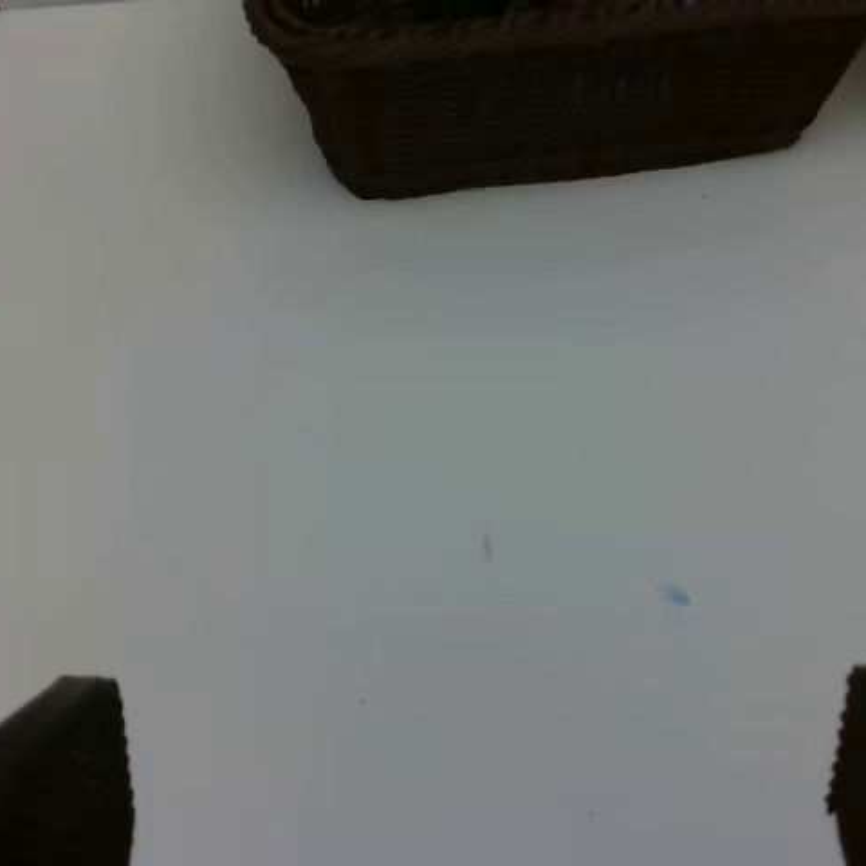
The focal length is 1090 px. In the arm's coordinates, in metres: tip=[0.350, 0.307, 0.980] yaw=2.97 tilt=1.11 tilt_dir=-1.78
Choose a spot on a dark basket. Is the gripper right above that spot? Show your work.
Dark basket: pixel (569, 107)
Where the gripper would land: below the picture
Error right in the picture ≈ 0.068 m
Error up in the picture ≈ 0.392 m
Picture right, in the arm's axes = (cos(yaw), sin(yaw)) = (cos(2.97), sin(2.97)) = (-0.985, 0.171)
Picture up, in the arm's axes = (-sin(yaw), cos(yaw)) = (-0.171, -0.985)
Move = error right × picture right + error up × picture up = 0.068 × (-0.985, 0.171) + 0.392 × (-0.171, -0.985) = (-0.134, -0.374) m
Goal = tip + move = (0.350, 0.307) + (-0.134, -0.374) = (0.216, -0.067) m
Length of the move = √((-0.134)² + (-0.374)²) = 0.397 m
Lined up (within 0.02 m)? 0.397 ≥ 0.02, so no
